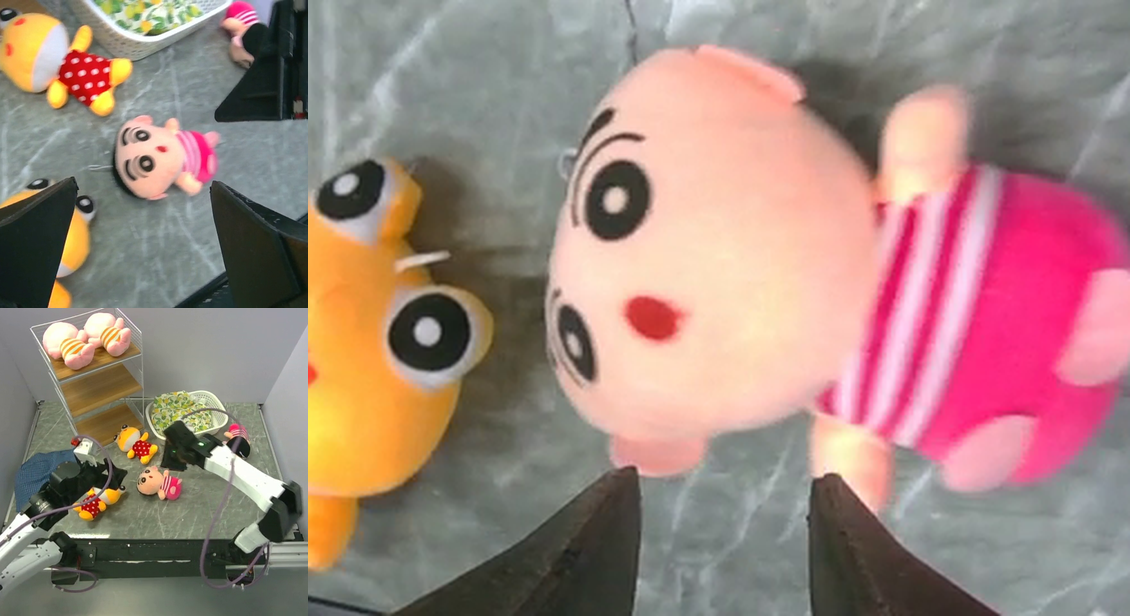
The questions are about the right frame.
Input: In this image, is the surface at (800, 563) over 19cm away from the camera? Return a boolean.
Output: True
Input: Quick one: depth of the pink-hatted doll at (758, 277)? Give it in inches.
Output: Roughly 9.0in
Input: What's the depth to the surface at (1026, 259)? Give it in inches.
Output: Roughly 8.9in
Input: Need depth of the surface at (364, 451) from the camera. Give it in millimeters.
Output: Roughly 316mm
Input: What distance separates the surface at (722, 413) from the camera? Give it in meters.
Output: Roughly 0.244m
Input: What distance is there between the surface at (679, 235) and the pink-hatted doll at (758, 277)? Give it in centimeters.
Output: Roughly 2.3cm
